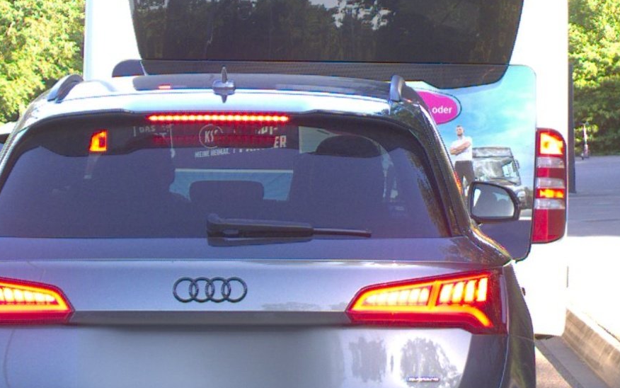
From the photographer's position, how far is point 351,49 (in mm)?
12312

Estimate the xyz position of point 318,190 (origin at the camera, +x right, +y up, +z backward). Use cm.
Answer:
(2, 1, -682)

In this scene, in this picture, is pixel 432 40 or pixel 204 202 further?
pixel 432 40

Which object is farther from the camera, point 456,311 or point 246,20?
point 246,20

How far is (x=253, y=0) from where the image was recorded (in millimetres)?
12345

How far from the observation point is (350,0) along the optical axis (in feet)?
40.5

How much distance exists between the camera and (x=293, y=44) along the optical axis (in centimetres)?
1233

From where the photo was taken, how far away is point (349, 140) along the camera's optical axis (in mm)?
6988

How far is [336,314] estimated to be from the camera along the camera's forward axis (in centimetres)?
658

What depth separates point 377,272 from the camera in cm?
666

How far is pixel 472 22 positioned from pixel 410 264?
18.9 ft

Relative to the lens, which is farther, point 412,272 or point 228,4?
point 228,4

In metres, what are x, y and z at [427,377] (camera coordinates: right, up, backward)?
(0.32, -0.50, -6.62)

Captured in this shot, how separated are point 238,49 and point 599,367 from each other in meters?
3.74

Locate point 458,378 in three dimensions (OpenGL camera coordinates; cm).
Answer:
(41, -50, -663)

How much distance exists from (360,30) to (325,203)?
18.7 feet

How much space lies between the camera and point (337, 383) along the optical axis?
6.62 m

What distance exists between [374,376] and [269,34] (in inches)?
233

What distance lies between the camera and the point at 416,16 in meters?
12.3

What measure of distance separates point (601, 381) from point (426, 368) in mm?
7609

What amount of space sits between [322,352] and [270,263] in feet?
1.00
